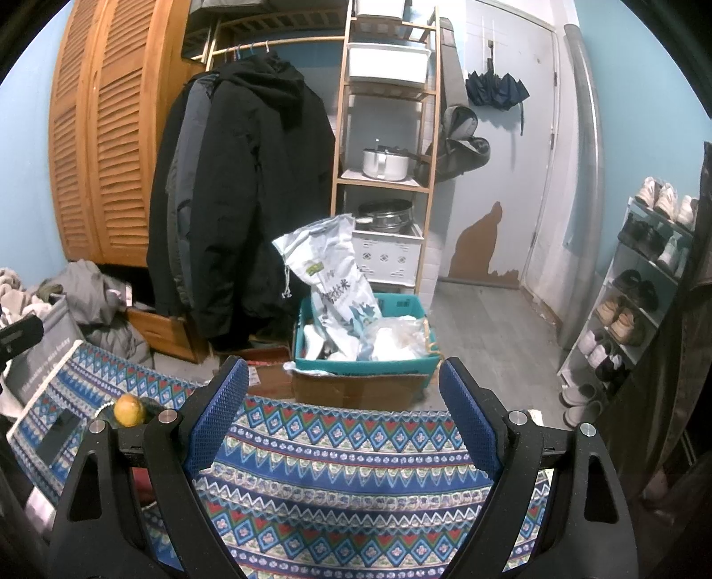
In the comparison between the point at (527, 126) and the point at (312, 473), the closer to the camera is the point at (312, 473).
The z-distance from the camera to the point at (422, 208) is 91.3 cm.
Measured in 3D, the distance from the point at (232, 374) to the point at (402, 403) is 71.5 cm.
Comparing how far the point at (230, 198) and the point at (232, 374) are from the camera, the nearer is the point at (232, 374).
The point at (402, 403) lies at roughly 72.1 cm from the camera.
